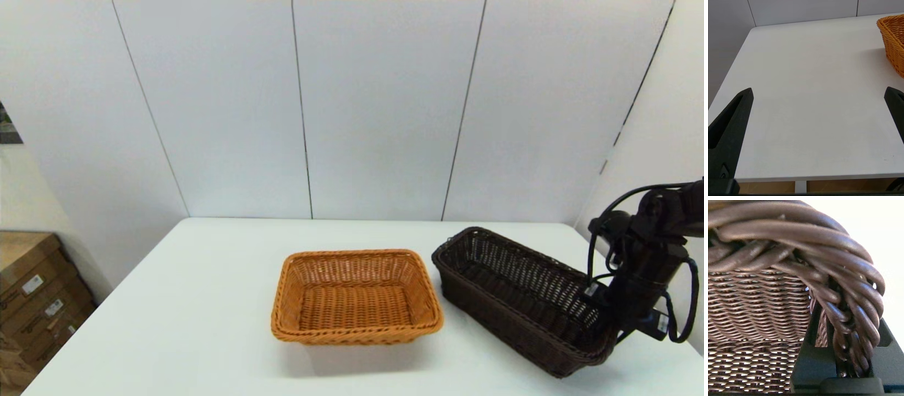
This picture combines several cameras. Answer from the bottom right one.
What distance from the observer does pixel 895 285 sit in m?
0.217

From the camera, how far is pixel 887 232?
0.174 m

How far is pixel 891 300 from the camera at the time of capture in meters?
0.232

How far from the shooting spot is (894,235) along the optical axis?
0.176 m

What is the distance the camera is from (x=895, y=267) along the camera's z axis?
0.200m
